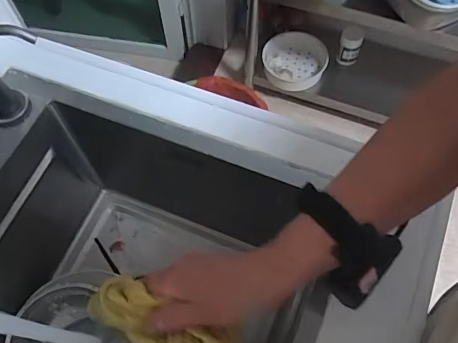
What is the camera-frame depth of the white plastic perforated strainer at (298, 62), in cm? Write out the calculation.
Edge pixels: (261, 62), (329, 62)
Physical size across the view ≈ 23.4 cm
Size in pixels = 329 - 261 = 68 px
Focal length ≈ 410 px
Distance = focal length · physical size / size in pixels = 410 · 23.4 / 68 = 141.1 cm
